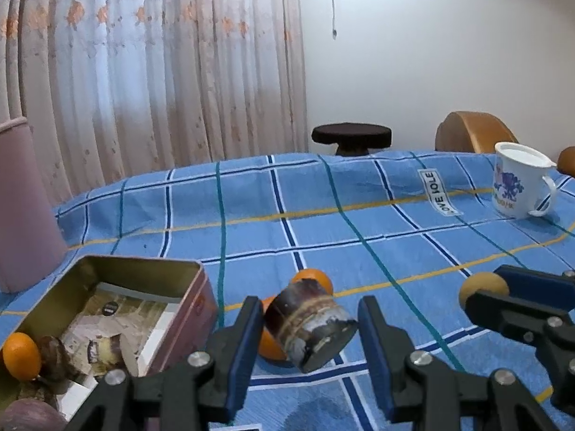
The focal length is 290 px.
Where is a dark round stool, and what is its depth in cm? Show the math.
Location: (354, 139)
Edge pixels: (312, 139), (391, 139)
Span in pixels = 391 - 312 = 79 px
Physical span: about 57.4 cm
Distance from the camera = focal length * physical span / span in pixels = 290 * 57.4 / 79 = 210.7 cm
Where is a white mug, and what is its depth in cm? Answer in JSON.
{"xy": [521, 171], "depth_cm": 31.8}
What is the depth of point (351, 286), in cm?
25.0
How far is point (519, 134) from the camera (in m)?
1.952
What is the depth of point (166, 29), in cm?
96.1
